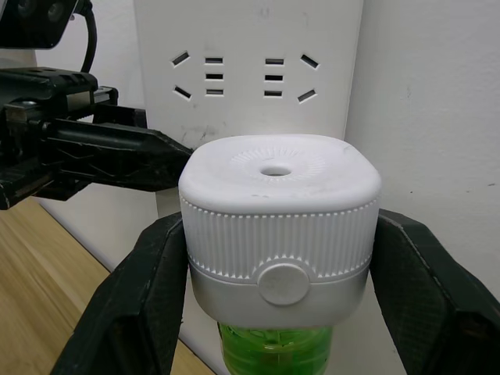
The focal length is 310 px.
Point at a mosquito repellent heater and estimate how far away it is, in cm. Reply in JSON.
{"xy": [280, 215], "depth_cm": 7.0}
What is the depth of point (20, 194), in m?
0.111
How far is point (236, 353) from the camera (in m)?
0.099
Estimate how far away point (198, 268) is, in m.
0.081
